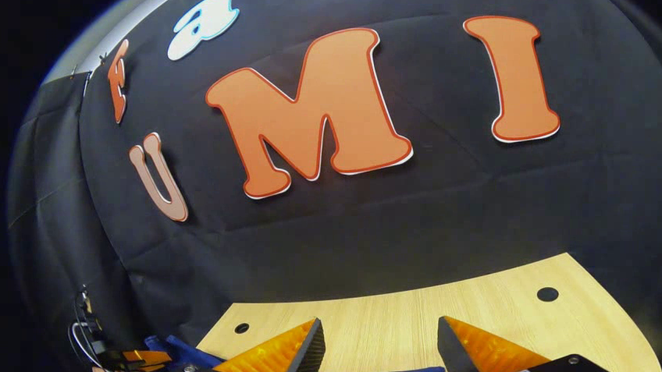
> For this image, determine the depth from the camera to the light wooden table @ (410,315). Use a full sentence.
Relative to the camera, the light wooden table @ (410,315) sits at a depth of 52.0 centimetres.
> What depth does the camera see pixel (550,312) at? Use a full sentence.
The camera sees pixel (550,312) at a depth of 32.1 centimetres.
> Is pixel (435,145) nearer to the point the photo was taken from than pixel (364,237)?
yes
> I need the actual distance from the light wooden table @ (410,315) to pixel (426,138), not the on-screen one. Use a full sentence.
The actual distance between the light wooden table @ (410,315) and pixel (426,138) is close to 47.6 centimetres.
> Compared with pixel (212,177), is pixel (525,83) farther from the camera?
no
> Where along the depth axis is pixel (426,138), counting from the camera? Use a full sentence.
The range from the camera to pixel (426,138) is 44.1 centimetres.
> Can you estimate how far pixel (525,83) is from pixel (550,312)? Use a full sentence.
The estimated distance from pixel (525,83) to pixel (550,312) is 56.9 centimetres.
